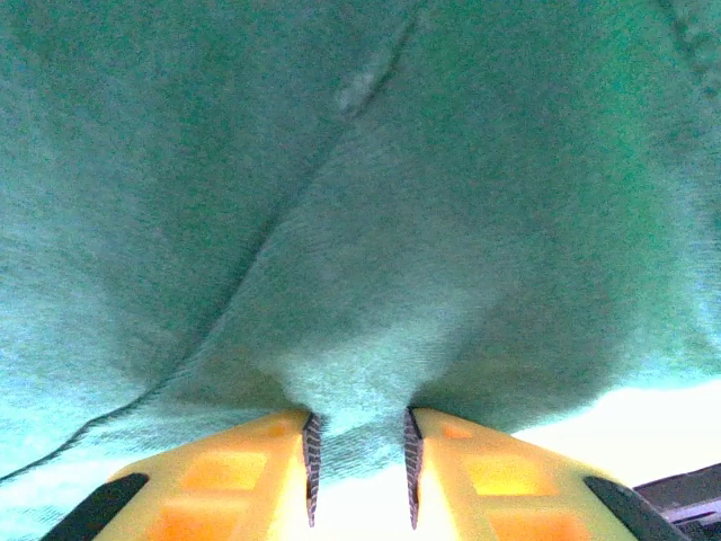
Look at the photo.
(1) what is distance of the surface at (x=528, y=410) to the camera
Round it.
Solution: 10 centimeters
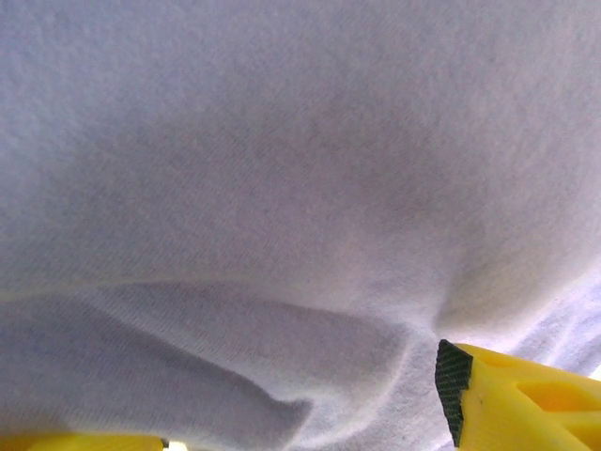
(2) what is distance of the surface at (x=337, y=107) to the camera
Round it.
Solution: 7 centimeters
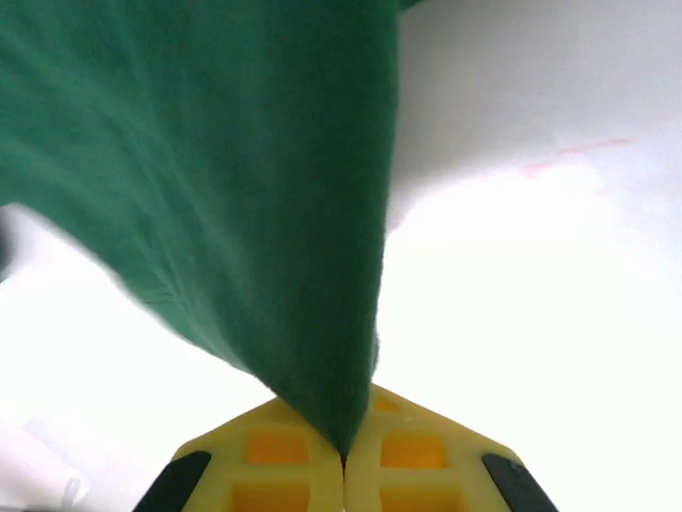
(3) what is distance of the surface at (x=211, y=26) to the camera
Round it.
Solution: 10 centimeters
